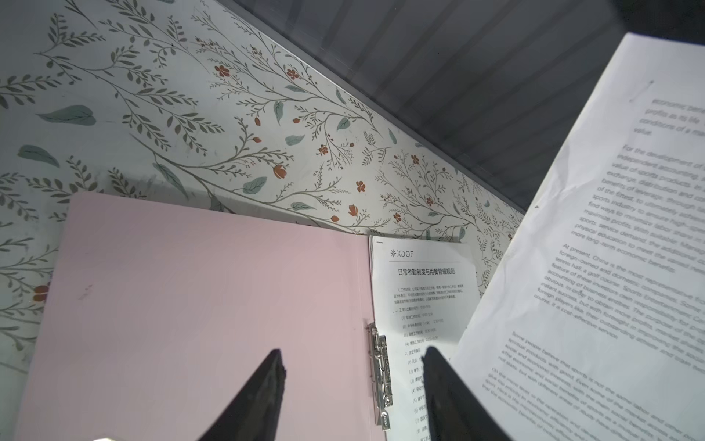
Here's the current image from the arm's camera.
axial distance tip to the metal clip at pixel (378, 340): 5.6 in
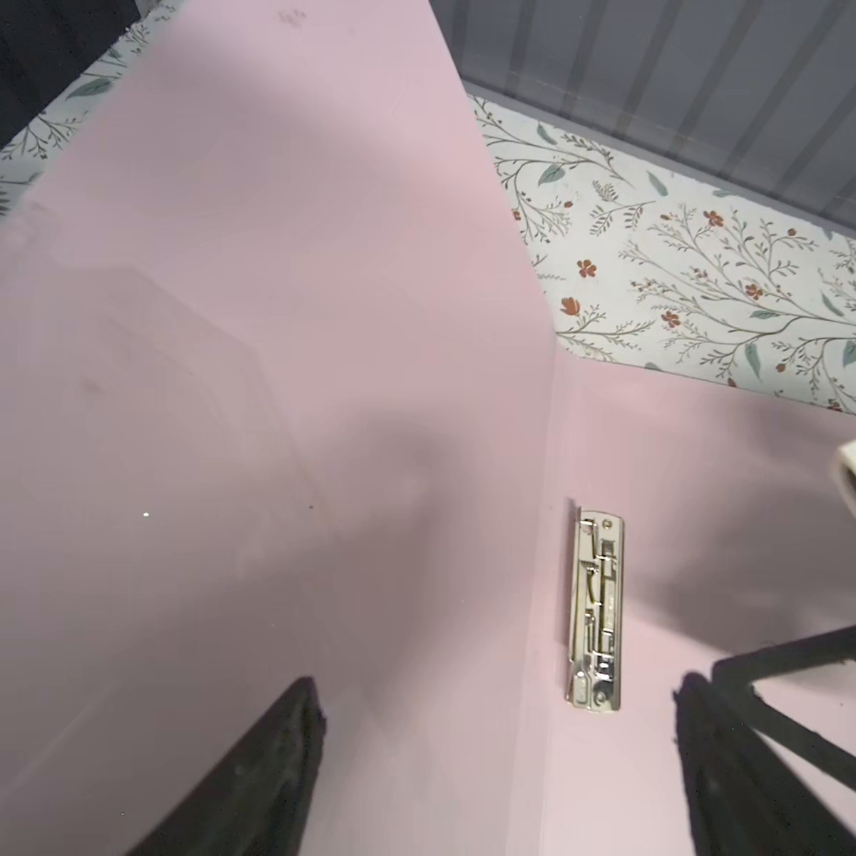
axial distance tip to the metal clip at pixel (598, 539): 6.4 in
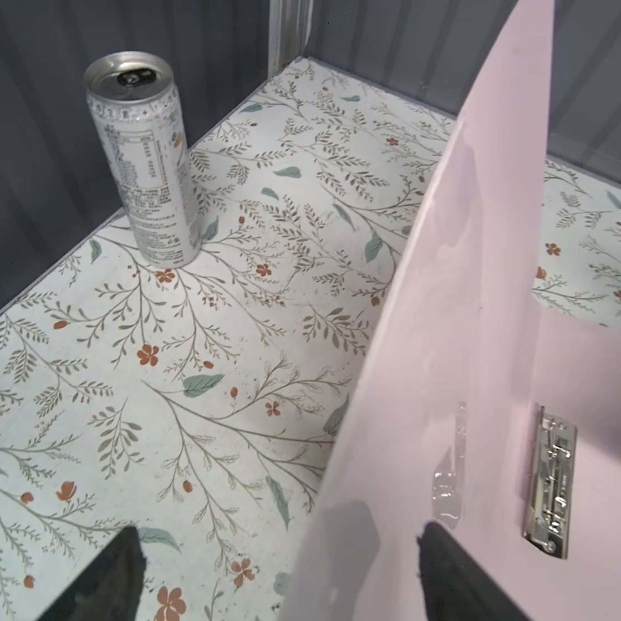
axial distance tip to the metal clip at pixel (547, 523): 4.5 in
